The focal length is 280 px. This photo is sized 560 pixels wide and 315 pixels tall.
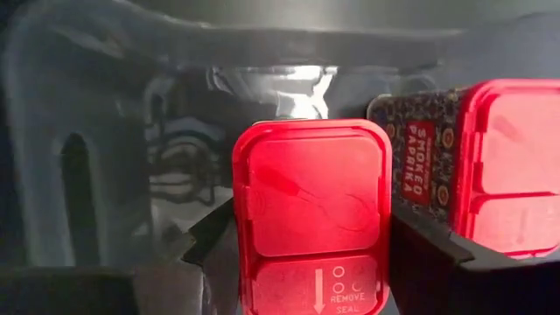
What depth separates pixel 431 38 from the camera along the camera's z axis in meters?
0.191

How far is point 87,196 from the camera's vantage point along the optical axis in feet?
0.575

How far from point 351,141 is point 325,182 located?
15 mm

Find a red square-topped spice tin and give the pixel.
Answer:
(311, 201)

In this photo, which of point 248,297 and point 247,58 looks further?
point 247,58

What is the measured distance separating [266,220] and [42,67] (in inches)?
6.65

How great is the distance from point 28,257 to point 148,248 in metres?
0.072

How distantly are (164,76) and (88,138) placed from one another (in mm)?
59

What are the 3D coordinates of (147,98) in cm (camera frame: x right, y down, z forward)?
(-8.3, -3.7, 17.2)

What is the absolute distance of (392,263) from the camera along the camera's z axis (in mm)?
87

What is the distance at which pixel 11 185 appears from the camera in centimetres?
16.9

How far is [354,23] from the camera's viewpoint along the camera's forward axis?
18.3 centimetres

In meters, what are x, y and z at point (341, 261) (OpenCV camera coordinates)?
(0.019, 0.034, 0.094)

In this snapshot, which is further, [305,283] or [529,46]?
[529,46]

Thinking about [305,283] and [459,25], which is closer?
[305,283]

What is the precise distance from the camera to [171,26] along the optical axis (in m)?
0.168

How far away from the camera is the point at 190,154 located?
0.176 m

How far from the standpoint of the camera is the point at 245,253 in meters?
0.090
